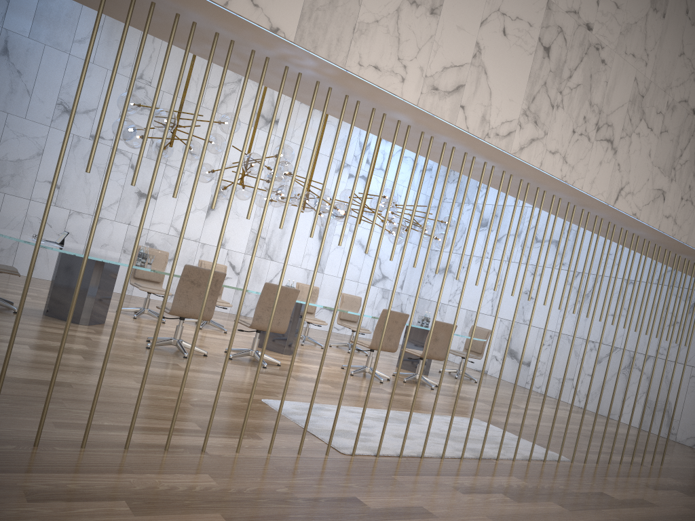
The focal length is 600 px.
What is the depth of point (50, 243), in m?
6.560
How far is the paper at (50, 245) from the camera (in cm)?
648.0
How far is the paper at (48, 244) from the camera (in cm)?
648.0
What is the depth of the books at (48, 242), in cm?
664.8
